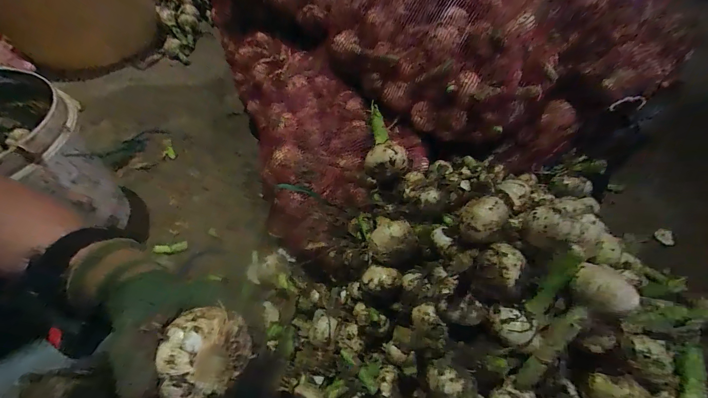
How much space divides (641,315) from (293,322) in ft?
1.49

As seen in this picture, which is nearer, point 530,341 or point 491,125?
point 530,341

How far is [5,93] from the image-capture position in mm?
517

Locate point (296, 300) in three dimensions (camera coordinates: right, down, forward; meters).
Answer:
(-0.097, 0.170, 0.514)

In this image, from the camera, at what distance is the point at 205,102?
0.89 m

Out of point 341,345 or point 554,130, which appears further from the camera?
point 554,130

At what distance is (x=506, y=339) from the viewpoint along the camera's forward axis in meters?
0.30

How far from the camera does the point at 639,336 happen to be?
1.107 feet

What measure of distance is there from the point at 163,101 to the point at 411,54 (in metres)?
0.72

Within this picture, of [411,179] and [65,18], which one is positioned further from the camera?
[65,18]

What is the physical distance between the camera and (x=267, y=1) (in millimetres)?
650

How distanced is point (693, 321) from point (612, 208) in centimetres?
55.1

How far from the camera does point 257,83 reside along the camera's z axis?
67.1cm

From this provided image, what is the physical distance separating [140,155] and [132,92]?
27.6cm

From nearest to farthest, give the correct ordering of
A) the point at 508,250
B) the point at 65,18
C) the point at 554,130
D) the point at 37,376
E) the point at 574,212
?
the point at 574,212 → the point at 508,250 → the point at 37,376 → the point at 554,130 → the point at 65,18

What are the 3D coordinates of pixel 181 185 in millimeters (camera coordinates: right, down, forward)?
(-388, -31, 693)

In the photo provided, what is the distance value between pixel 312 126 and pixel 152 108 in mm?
552

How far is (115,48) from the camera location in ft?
3.36

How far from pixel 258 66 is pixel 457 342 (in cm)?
64.3

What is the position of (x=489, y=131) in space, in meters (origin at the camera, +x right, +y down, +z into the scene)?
(0.242, -0.121, 0.549)

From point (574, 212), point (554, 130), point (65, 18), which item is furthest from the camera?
point (65, 18)

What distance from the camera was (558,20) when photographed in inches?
24.07

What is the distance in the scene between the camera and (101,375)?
40.1cm
